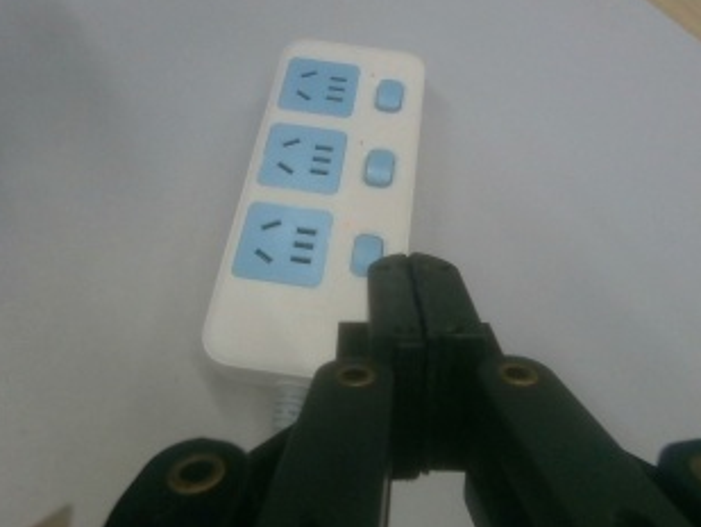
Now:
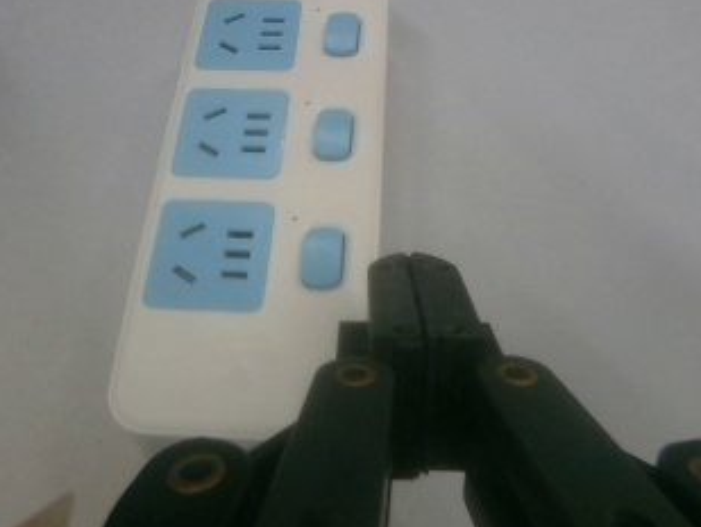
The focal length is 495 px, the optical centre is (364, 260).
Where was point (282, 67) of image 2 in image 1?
[343, 114]
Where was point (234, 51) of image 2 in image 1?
[307, 98]
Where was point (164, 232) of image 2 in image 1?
[249, 224]
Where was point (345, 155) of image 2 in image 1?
[387, 183]
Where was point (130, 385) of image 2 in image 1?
[219, 330]
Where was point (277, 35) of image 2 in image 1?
[341, 90]
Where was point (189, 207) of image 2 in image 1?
[269, 208]
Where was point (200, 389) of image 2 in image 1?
[272, 338]
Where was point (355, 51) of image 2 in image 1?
[398, 108]
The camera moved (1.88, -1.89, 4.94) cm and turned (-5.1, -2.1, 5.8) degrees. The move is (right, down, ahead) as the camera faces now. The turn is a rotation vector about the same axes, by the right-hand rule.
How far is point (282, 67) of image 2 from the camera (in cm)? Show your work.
In image 1: (343, 114)
Lens distortion: small
Corrected for the turn = (343, 114) rotated by (5.1, 2.1, -5.8) degrees = (343, 67)
Disparity in x = 343 - 282 = 61 px
Pixels from centre = 343 - 364 = -21 px
Depth = (focal length · move right - pixels from centre · move ahead) / disparity = (495 · 1.88 - (-21) · 4.94) / 61 = (930.6 - (-103.74)) / 61 = 1034.34 / 61 = 17.0 cm
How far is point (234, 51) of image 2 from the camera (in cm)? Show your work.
In image 1: (307, 98)
Lens distortion: small
Corrected for the turn = (307, 98) rotated by (5.1, 2.1, -5.8) degrees = (305, 54)
Disparity in x = 305 - 234 = 71 px
Pixels from centre = 305 - 364 = -59 px
Depth = (focal length · move right - pixels from centre · move ahead) / disparity = (495 · 1.88 - (-59) · 4.94) / 71 = (930.6 - (-291.46)) / 71 = 1222.06 / 71 = 17.2 cm
